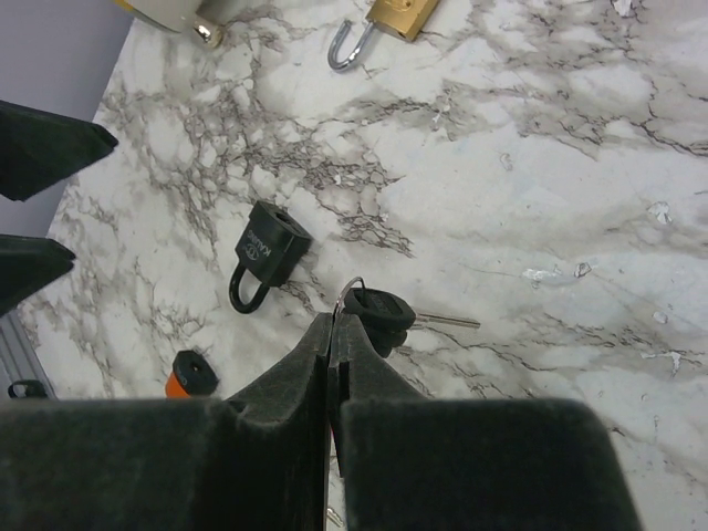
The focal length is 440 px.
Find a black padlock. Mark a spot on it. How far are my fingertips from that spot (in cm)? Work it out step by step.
Where the fingertips would meet: at (336, 321), depth ~ 14.9 cm
Black padlock: at (267, 252), depth ~ 33.1 cm
Forward = object depth - fingertip depth = 33.1 - 14.9 = 18.2 cm
Right of the fingertips ~ -6.1 cm
Down from the fingertips ~ -2.9 cm
Straight-line distance = sqrt(forward**2 + right**2 + down**2) = sqrt(18.2**2 + (-6.1)**2 + (-2.9)**2) = 19.4 cm
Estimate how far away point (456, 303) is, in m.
0.27
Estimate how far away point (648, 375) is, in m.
0.21
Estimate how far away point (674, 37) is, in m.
0.23
